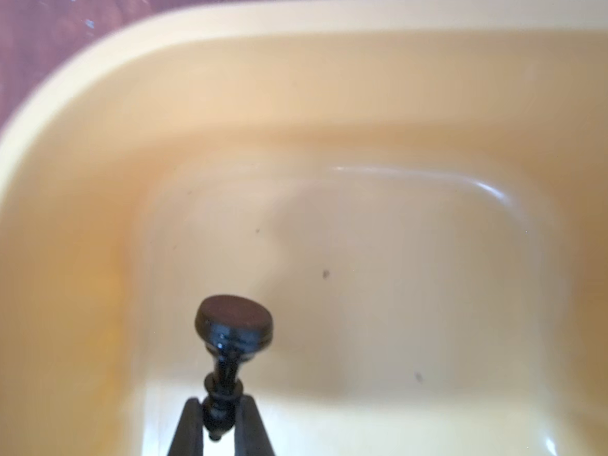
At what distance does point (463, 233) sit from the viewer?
131 millimetres

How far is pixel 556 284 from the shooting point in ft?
0.44

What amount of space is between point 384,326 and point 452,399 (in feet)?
0.10

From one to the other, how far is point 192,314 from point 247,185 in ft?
0.15

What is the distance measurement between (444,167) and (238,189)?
69 mm

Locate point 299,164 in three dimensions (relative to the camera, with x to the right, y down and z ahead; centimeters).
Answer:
(-0.3, -2.1, 12.4)

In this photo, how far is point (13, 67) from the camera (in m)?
0.11

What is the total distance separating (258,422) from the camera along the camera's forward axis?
0.08 m

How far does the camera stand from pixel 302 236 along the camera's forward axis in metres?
0.12

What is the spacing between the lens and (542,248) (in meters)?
0.13

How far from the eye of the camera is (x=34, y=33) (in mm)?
113

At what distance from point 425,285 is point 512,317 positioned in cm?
2.8

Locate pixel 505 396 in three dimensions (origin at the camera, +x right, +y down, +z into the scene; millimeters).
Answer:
(62, 50, 133)

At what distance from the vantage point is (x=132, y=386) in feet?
0.37

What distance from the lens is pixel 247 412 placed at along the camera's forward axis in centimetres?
8.5

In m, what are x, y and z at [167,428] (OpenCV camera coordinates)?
(-0.049, 0.067, 0.118)

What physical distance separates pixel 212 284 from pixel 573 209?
117 mm

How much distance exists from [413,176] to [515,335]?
0.06 meters
